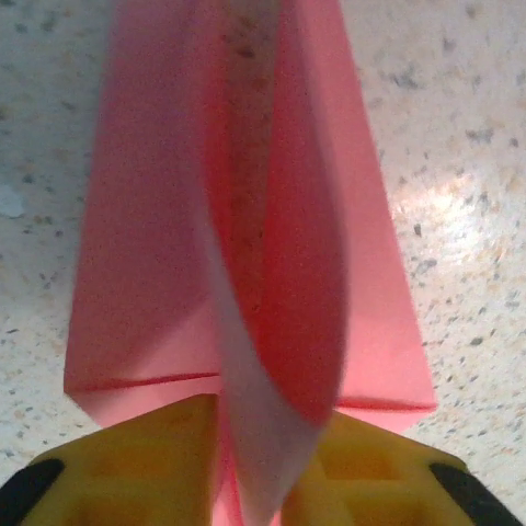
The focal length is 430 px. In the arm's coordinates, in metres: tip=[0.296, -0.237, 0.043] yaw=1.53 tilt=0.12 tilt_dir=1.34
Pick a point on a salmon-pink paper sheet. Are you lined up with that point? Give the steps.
Salmon-pink paper sheet: at (159, 336)
Where the gripper would land: (233, 337)
Offset right in the image ≈ -0.020 m
Offset up in the image ≈ 0.001 m
Image right, in the arm's axes = (cos(yaw), sin(yaw)) = (cos(1.53), sin(1.53)) = (0.041, 0.999)
Image up, in the arm's axes = (-sin(yaw), cos(yaw)) = (-0.999, 0.041)
Move = offset right * image right + offset up * image up = -0.020 * (0.041, 0.999) + 0.001 * (-0.999, 0.041) = (-0.002, -0.020) m
New position = tip + move = (0.296, -0.237) + (-0.002, -0.020) = (0.294, -0.257) m
Distance to move = sqrt((-0.002)^2 + (-0.020)^2) = 0.02010 m
Lined up (within 0.02 m)? 0.02010 >= 0.02, so no
